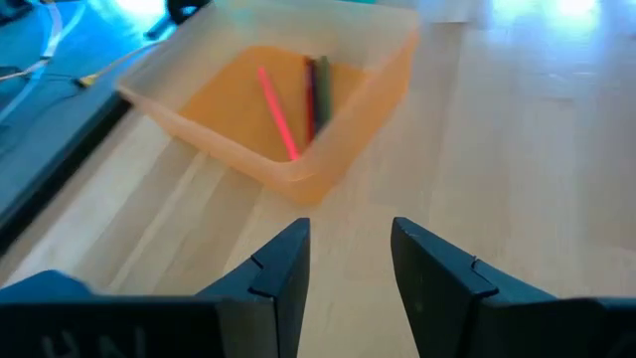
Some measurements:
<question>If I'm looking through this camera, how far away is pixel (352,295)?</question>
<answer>217 mm</answer>
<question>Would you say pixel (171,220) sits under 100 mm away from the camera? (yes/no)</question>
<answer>no</answer>
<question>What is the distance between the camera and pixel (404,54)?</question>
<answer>271 mm</answer>
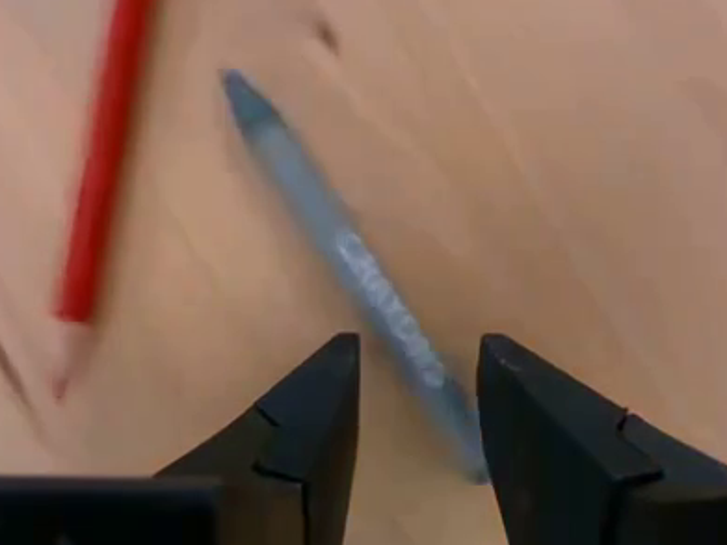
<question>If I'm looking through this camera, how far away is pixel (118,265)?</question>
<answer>116 mm</answer>
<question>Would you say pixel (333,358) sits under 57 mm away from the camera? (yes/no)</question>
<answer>no</answer>
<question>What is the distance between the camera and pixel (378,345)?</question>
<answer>116 mm</answer>
